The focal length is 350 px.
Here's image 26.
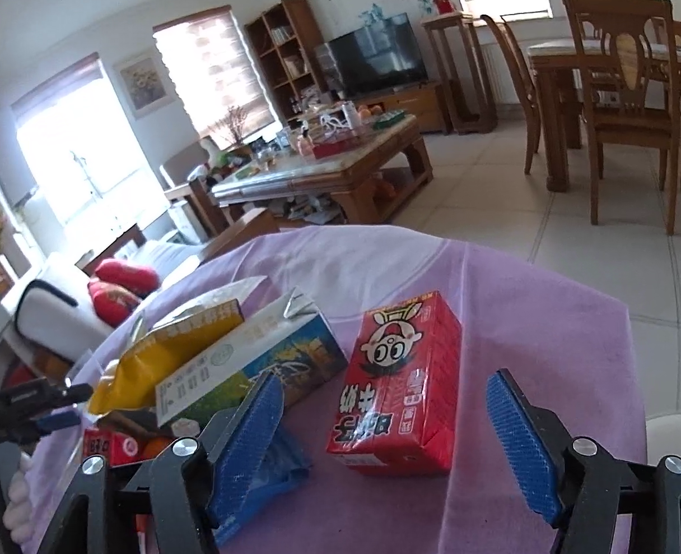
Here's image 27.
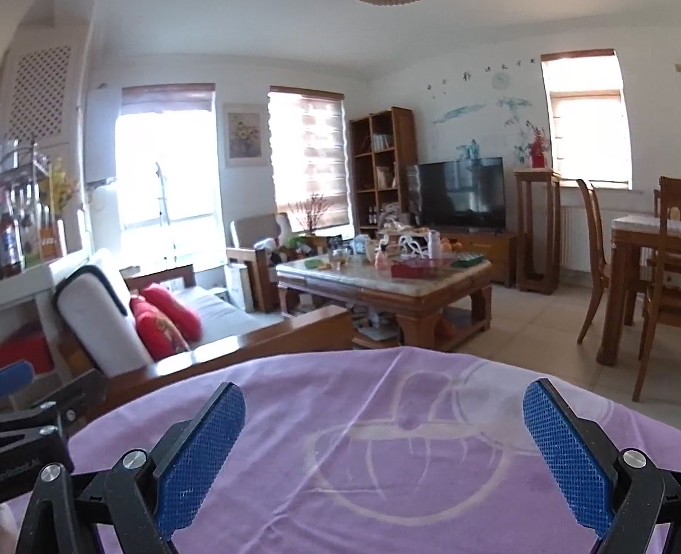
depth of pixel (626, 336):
1.68 m.
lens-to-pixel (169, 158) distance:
3.10 m.
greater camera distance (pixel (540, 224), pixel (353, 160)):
Pixel (353, 160).
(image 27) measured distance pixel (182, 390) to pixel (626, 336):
2.44 m.
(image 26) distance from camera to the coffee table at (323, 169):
1.72 m.
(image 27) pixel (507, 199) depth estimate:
3.15 m.
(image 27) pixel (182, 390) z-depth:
0.36 m.
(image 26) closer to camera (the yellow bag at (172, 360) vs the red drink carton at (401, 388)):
The red drink carton.
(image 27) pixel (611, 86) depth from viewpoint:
2.18 m.
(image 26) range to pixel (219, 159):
3.17 m.
